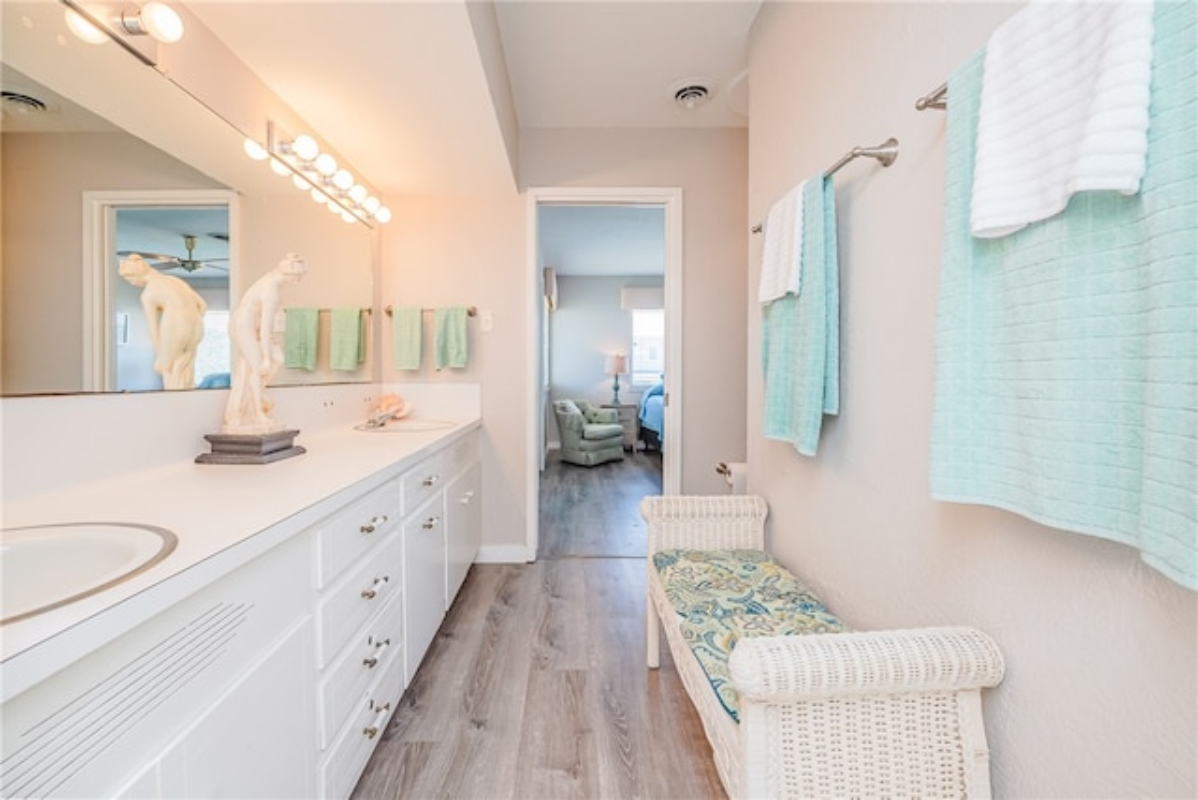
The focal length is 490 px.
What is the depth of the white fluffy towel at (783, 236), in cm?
133.0
